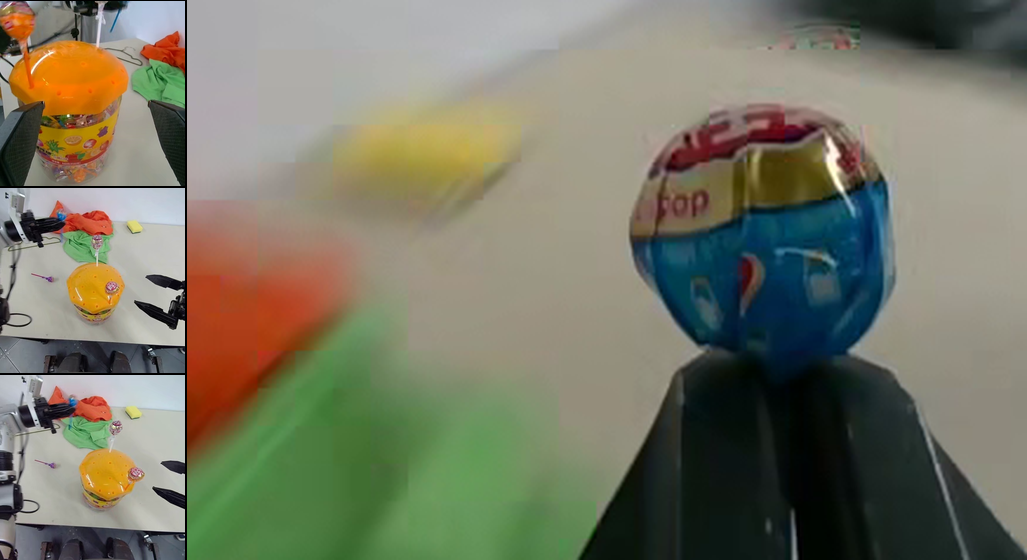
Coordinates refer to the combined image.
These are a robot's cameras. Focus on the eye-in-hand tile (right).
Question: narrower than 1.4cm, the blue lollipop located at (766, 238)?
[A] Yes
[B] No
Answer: B

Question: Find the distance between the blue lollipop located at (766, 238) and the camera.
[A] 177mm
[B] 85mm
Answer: B

